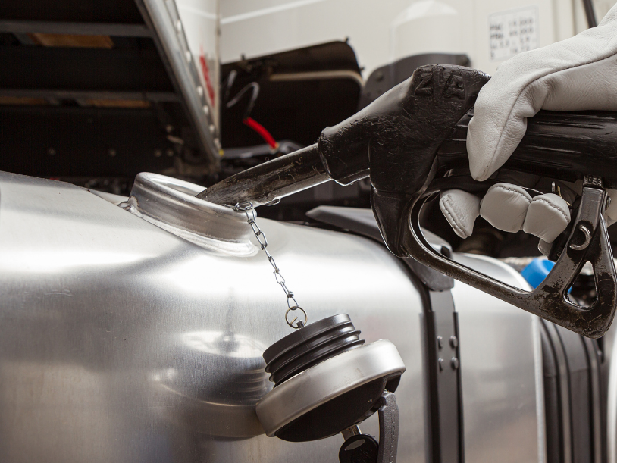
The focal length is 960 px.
<question>how long is the fuel tank filler neck actually, not in the image
In cm, please. Round it. Leave out the unit.</question>
<answer>10</answer>
<question>Could you tell me how long the fuel tank cap at (325, 380) is in the real world in cm? Round it. Leave out the unit.</question>
<answer>9</answer>
<question>the depth at the nozzle trigger guard in cm? Round it. Leave out the unit.</question>
<answer>61</answer>
<question>Estimate depth: the fuel tank cap at (325, 380). In cm, please. Round it. Leave out the unit.</question>
<answer>58</answer>
